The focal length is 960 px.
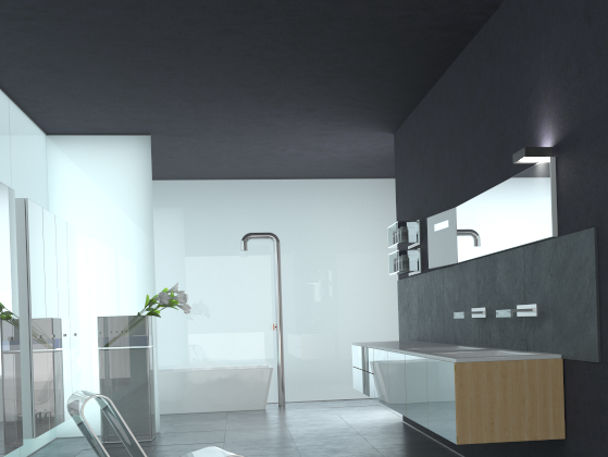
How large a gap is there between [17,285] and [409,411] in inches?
141

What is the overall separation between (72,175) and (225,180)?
4293 millimetres

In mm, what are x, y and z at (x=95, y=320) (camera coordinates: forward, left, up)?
(12331, 2603, -1163)

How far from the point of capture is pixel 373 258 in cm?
1653

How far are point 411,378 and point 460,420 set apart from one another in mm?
1579

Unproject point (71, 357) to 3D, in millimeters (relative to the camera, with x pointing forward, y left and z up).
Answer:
(11155, 2630, -1472)

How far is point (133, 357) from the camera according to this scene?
11.5 meters

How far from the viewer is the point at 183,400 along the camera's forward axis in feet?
48.9

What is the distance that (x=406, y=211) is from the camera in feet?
39.3

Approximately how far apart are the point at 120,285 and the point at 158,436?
1967 mm

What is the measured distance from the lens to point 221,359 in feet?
53.1

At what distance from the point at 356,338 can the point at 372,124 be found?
17.2 feet

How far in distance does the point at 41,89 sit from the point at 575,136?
6146mm

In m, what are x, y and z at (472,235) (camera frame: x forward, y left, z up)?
(8.47, -1.49, -0.06)

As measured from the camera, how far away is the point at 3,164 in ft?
33.3

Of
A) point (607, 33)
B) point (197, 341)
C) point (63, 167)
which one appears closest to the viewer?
point (607, 33)

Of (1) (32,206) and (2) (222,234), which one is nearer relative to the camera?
(1) (32,206)

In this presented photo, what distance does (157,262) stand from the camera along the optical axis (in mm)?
16265

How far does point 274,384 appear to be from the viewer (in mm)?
16203

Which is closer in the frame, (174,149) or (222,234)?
(174,149)

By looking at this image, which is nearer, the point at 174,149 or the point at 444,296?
the point at 444,296

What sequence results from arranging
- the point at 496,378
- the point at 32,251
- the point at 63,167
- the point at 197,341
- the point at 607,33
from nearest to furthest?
the point at 607,33
the point at 496,378
the point at 32,251
the point at 63,167
the point at 197,341

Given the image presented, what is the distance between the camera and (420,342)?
10675mm
